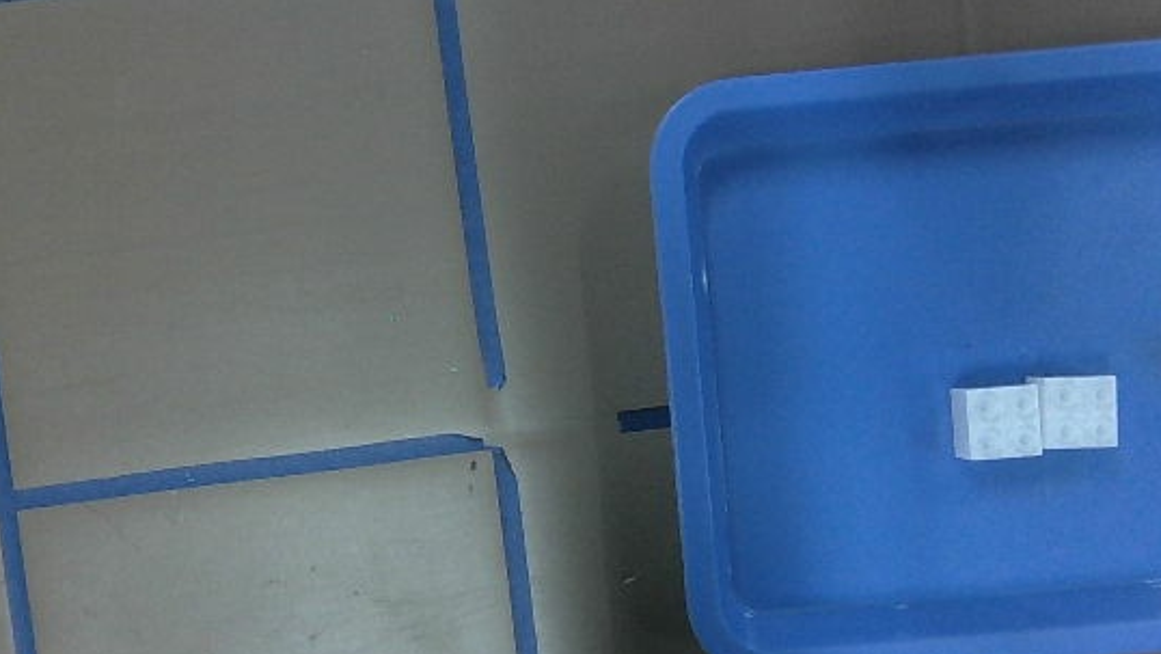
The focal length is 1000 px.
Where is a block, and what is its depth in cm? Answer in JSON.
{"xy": [993, 417], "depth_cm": 44.4}
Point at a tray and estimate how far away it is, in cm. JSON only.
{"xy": [888, 234], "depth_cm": 46.3}
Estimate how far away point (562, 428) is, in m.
0.470
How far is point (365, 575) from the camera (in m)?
0.473
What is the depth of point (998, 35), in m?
0.460
